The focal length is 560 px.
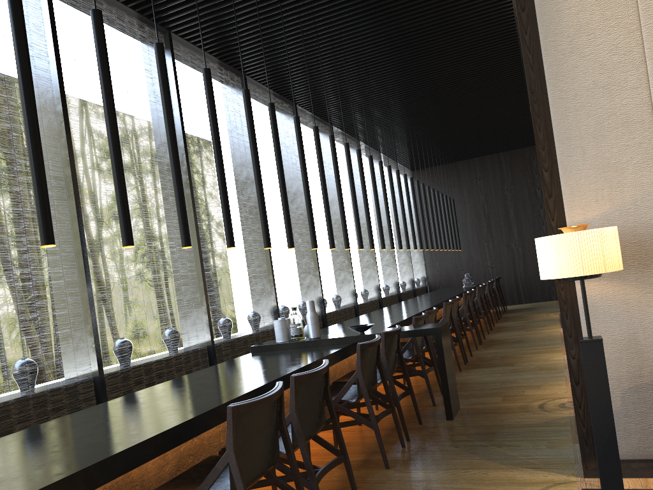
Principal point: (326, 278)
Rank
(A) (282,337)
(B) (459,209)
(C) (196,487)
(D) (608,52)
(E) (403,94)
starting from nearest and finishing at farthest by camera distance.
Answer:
(C) (196,487) → (D) (608,52) → (A) (282,337) → (E) (403,94) → (B) (459,209)

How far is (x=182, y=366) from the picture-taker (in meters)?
5.21

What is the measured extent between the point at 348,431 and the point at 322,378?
1816mm

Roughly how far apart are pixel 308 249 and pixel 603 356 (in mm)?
5852

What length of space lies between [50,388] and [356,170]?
8253 mm

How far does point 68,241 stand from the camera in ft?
13.7

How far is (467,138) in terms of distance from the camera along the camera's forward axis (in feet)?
40.3

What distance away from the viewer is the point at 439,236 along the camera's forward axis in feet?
37.6

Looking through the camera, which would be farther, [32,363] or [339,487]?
[32,363]

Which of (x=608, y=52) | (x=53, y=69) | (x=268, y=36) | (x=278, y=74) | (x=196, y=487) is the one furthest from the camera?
(x=278, y=74)

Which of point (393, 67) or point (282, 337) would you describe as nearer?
point (282, 337)

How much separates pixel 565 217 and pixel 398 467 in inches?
73.0

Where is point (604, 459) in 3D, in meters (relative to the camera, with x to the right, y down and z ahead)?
(1.34, 0.88, 2.73)

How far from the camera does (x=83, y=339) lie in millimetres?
4227

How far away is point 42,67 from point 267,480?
11.4ft

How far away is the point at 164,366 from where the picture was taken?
4.98 metres

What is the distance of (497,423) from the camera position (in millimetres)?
4317

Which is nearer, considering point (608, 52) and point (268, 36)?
point (608, 52)

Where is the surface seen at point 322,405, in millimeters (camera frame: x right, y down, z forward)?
(-23, 696, 3095)

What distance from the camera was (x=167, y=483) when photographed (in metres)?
2.45

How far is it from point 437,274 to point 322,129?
6920 mm

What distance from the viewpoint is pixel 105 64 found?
2.97 meters

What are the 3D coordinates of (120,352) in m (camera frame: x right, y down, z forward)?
(-1.68, 0.61, 4.62)
